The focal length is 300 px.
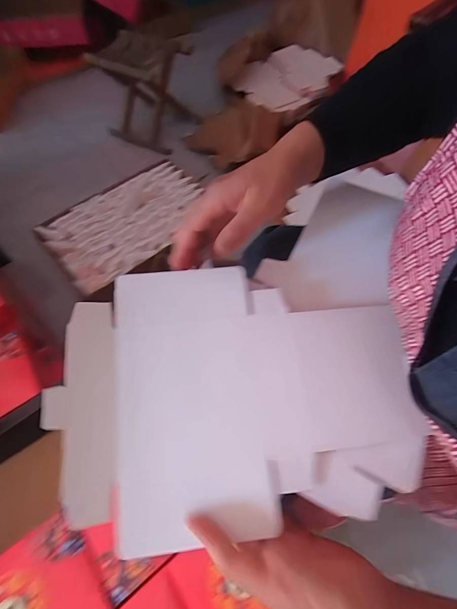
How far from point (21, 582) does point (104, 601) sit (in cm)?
10.1

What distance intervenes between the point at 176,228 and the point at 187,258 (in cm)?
58.7

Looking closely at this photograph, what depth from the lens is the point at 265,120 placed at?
3.828ft

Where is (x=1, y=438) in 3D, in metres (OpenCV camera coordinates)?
(-0.320, 0.189, 0.438)

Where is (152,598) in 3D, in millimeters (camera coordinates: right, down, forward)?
(-86, 334, 350)

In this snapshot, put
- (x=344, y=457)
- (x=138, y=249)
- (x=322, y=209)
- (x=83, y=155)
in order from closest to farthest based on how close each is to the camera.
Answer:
1. (x=344, y=457)
2. (x=322, y=209)
3. (x=138, y=249)
4. (x=83, y=155)

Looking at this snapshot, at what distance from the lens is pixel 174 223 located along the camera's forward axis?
33.70 inches

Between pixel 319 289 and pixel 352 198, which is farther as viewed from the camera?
pixel 352 198

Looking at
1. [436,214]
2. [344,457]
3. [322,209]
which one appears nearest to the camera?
[436,214]

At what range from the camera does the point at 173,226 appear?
851 millimetres

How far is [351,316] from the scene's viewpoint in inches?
12.15

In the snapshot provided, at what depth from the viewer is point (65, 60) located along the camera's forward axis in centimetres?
138.5

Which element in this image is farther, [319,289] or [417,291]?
[319,289]

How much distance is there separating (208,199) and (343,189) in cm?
21.2

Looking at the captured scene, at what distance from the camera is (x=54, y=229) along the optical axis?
84.1 cm

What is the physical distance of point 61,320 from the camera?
1.032 m

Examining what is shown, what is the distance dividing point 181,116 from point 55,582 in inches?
53.59

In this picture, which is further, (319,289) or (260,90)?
(260,90)

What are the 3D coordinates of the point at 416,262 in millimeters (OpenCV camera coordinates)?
(129, -29, 204)

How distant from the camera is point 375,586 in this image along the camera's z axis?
0.677ft

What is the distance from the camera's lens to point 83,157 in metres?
1.060

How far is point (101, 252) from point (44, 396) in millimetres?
617

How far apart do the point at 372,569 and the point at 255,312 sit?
8.56 inches
